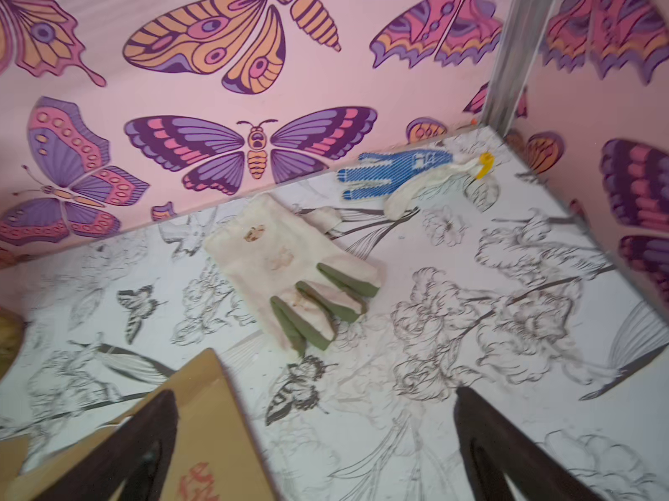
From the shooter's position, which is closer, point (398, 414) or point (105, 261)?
point (398, 414)

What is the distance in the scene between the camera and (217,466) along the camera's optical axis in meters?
0.278

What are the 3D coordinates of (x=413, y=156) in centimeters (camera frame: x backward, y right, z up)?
(-43.4, 11.7, 13.3)

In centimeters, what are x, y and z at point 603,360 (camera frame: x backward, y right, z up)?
(-28.3, 24.9, -9.5)

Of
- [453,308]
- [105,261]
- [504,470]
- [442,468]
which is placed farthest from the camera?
[105,261]

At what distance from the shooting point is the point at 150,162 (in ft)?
1.403

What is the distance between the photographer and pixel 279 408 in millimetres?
299

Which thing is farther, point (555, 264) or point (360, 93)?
point (360, 93)

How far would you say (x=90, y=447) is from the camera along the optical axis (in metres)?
0.303

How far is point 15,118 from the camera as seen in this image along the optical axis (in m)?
0.342

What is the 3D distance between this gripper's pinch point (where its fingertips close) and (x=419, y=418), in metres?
0.226

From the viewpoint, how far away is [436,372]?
297 mm

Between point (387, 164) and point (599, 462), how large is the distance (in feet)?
1.196

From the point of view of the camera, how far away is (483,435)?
84 mm

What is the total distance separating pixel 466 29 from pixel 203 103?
0.376 metres

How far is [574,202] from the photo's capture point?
407 mm

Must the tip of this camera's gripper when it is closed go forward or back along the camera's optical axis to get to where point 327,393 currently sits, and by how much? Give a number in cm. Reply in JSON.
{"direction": "forward", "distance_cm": 20.5}

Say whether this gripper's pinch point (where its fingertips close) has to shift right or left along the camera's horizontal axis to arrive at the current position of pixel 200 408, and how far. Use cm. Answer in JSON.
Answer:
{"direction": "left", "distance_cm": 14.2}

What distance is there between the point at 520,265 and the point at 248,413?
345 millimetres

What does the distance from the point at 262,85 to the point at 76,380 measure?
1.455 feet

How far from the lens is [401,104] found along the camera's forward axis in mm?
452

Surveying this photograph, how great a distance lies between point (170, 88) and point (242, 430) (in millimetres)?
404

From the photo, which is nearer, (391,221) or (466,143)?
(391,221)

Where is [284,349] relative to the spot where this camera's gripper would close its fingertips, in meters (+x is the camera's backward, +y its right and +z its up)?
(-0.221, -0.051, -0.055)

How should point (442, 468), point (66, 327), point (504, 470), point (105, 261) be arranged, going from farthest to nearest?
1. point (105, 261)
2. point (66, 327)
3. point (442, 468)
4. point (504, 470)

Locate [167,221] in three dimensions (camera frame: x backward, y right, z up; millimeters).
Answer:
(-477, -296, 49)

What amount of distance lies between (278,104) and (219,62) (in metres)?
0.091
